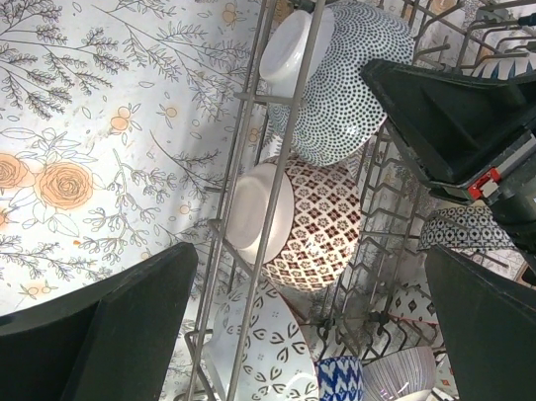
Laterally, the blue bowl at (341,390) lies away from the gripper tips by 28 millimeters right.
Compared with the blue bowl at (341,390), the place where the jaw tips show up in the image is higher.
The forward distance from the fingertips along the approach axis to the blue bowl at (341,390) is 9 millimeters.
